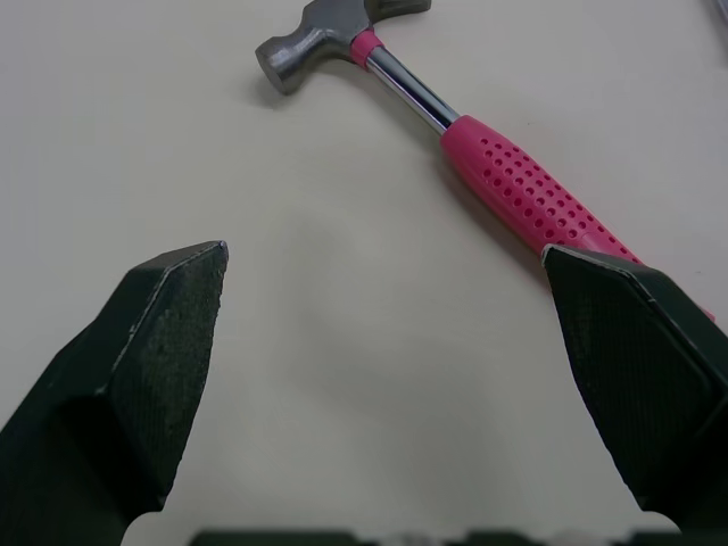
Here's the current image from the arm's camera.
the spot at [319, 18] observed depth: 170 millimeters.
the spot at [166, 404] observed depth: 66 millimeters.
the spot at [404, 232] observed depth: 143 millimeters.
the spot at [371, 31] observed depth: 168 millimeters.
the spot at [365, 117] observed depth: 159 millimeters.
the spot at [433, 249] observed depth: 139 millimeters.
